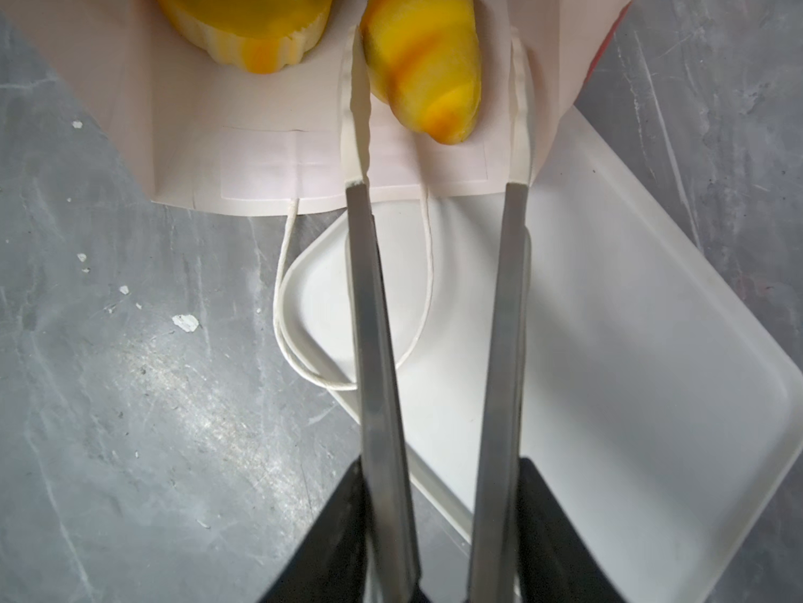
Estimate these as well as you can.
> Cropping away the half of the image with the part of the white rounded plastic tray at (x=653, y=361), which half would be kept, right or left?
Left
> Is the white rounded plastic tray at (x=653, y=361) closer to the image's right edge than to its left edge?
Yes
